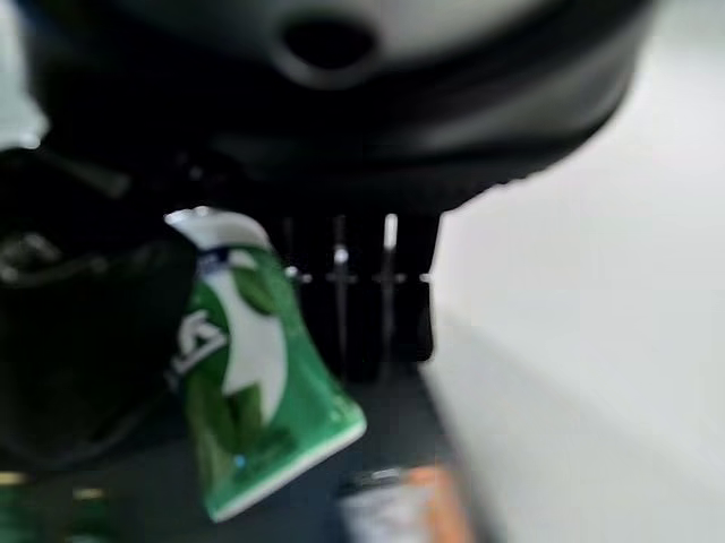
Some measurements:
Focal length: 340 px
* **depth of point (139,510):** 15.3 cm.
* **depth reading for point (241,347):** 7.3 cm.
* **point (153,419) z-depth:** 8.5 cm.
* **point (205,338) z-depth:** 7.4 cm.
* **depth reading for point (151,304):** 5.9 cm.
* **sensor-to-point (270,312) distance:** 7.7 cm.
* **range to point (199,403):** 7.1 cm.
